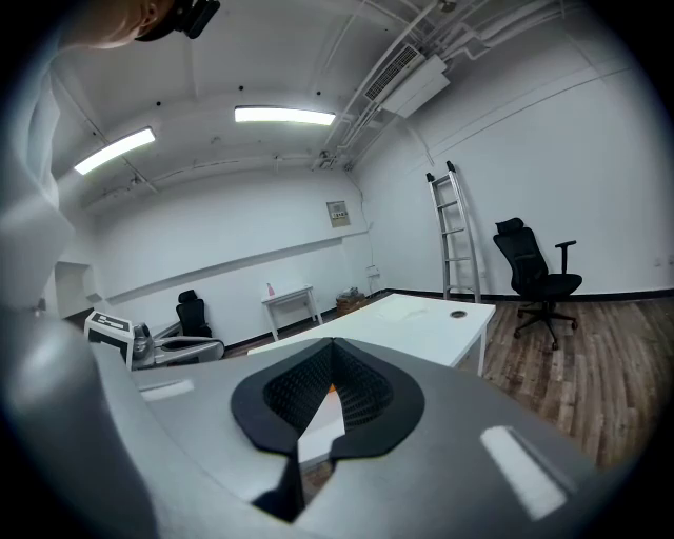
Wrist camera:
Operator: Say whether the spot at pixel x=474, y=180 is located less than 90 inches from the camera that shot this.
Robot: Yes
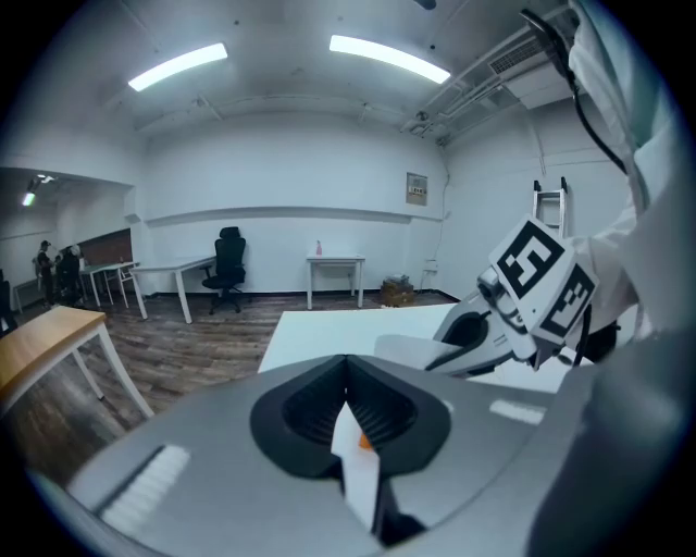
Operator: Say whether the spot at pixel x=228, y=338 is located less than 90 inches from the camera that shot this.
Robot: Yes
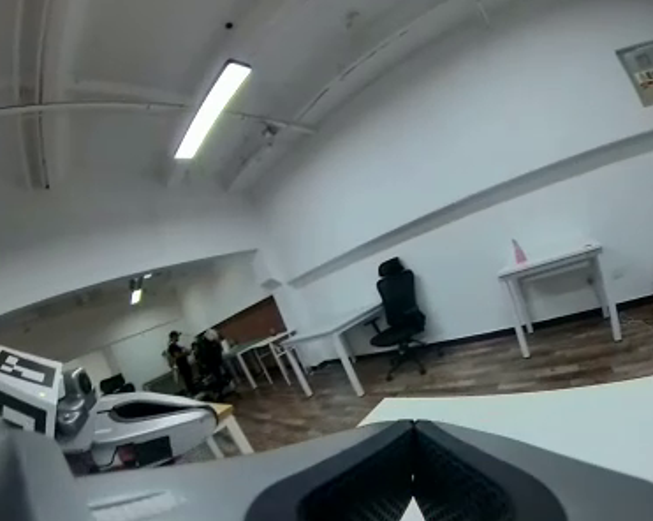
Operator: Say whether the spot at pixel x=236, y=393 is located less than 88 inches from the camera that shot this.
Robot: No
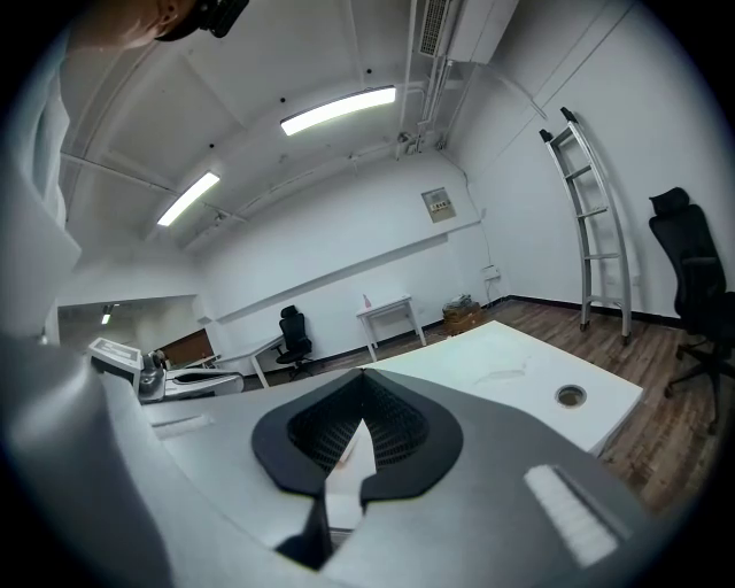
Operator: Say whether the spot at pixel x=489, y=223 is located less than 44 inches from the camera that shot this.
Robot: No
